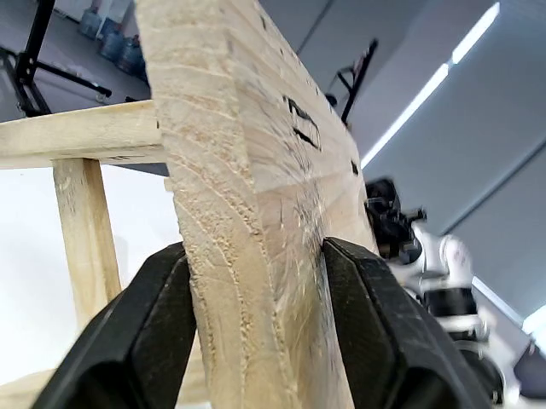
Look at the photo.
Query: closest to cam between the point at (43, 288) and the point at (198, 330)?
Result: the point at (198, 330)
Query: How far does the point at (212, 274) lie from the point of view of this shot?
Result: 69 millimetres
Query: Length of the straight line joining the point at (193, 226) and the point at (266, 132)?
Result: 35 millimetres
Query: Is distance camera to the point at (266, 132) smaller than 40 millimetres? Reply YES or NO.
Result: NO
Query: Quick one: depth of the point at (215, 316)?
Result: 71 millimetres
